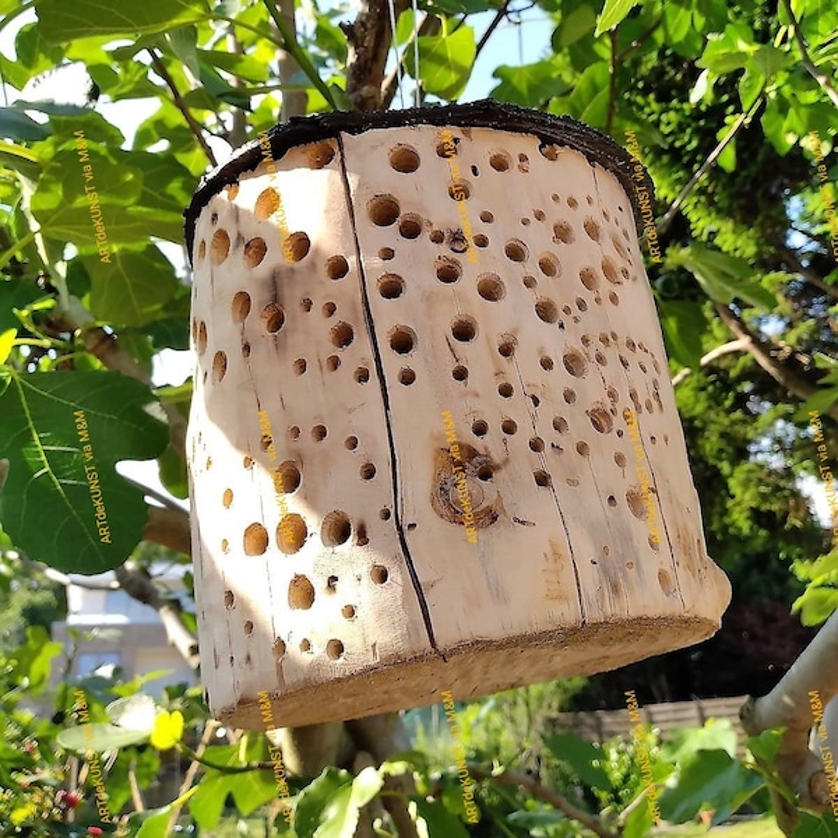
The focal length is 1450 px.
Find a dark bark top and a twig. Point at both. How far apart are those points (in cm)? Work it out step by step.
Dark bark top: pixel (432, 116), depth: about 60.7 cm
Twig: pixel (708, 164), depth: about 85.3 cm
Gap in the image plane: about 16.7 cm
Depth gap = 85.3 - 60.7 = 24.6 cm
Distance = sqrt(gap in the image plane^2 + depth gap^2) = sqrt(16.7^2 + 24.6^2) = 29.7 cm
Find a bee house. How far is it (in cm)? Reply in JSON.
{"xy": [433, 416], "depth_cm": 55.9}
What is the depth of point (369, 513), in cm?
54.9
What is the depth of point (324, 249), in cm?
59.0
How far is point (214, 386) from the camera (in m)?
0.61
